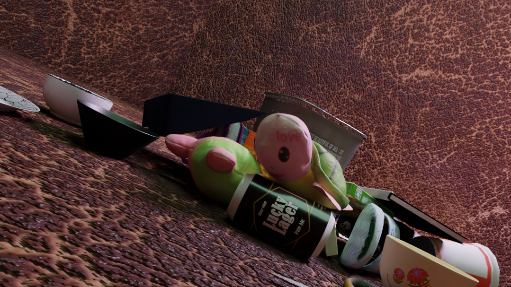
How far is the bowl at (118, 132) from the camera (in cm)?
62.5
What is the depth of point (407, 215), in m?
0.786
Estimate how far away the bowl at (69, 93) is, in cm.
75.2
